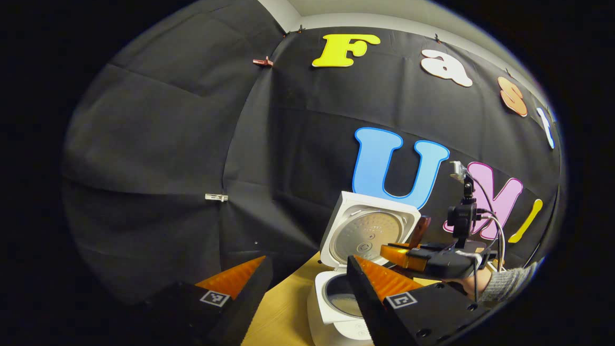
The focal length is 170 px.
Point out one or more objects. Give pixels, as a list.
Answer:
- bench (280, 322)
- rice cooker (338, 311)

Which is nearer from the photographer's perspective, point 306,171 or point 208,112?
point 208,112

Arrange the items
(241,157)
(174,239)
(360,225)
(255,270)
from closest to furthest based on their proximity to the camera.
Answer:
(255,270) < (360,225) < (174,239) < (241,157)

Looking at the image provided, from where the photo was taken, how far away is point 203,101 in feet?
1.49

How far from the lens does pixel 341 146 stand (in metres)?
0.59

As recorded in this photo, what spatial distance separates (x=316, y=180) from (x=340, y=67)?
1.804 feet

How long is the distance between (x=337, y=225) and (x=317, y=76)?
2.136ft

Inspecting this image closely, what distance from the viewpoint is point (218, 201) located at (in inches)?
23.33

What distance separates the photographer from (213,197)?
21.57 inches

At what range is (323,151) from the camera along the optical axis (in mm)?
626

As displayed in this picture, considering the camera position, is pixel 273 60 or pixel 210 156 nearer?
pixel 210 156

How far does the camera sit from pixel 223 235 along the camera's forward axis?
2.001 ft

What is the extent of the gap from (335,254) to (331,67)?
0.78 m

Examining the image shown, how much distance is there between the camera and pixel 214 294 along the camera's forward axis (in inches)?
2.36

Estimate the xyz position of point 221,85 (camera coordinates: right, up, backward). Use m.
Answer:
(-0.320, 0.372, -0.493)

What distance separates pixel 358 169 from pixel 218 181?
0.52 m

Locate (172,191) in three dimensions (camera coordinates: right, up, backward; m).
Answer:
(-0.439, -0.061, -0.419)

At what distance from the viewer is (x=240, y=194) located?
0.67 metres
